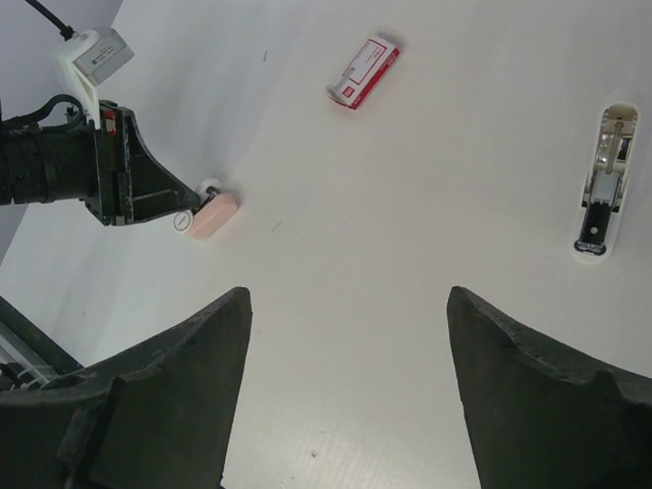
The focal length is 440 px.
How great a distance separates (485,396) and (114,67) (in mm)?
361

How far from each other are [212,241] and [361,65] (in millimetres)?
232

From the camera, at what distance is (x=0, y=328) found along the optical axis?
2.069 ft

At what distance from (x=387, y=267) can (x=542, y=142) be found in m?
0.154

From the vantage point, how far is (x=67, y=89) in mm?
352

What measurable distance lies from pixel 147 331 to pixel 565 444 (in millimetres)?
481

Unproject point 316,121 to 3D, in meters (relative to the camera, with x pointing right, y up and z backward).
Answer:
(-0.009, 0.122, -0.438)

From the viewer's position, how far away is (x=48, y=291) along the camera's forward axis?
594 millimetres

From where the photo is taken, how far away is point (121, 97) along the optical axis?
623mm

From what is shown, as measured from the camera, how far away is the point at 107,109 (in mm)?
356

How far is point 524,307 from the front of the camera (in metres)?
0.301

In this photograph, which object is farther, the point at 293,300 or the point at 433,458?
the point at 293,300

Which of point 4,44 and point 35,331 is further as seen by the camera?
point 4,44

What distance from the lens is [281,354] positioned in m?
0.393

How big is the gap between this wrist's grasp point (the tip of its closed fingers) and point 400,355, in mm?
207

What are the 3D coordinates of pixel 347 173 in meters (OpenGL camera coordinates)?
(0.021, 0.065, -0.404)

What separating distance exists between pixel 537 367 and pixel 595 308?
24.4cm

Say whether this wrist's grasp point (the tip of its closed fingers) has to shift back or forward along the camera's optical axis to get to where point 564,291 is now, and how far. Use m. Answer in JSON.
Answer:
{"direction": "forward", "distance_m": 0.141}

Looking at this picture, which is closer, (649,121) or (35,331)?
(649,121)

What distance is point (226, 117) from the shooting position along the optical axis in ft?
1.657

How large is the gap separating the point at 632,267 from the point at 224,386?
10.88 inches

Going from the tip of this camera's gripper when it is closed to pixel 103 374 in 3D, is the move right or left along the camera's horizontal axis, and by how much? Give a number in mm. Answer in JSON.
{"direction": "left", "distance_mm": 47}

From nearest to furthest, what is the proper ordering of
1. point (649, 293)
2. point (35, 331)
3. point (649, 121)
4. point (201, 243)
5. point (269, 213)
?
1. point (649, 293)
2. point (649, 121)
3. point (269, 213)
4. point (201, 243)
5. point (35, 331)

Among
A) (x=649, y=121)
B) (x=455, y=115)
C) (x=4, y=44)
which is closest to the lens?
(x=649, y=121)

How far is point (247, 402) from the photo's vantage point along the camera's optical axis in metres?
0.399

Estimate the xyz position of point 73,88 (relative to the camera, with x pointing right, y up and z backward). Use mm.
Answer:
(-193, 120, -346)

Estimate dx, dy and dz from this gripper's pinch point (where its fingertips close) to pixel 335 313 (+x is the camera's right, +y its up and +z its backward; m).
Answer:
(0.001, -0.042, -0.226)
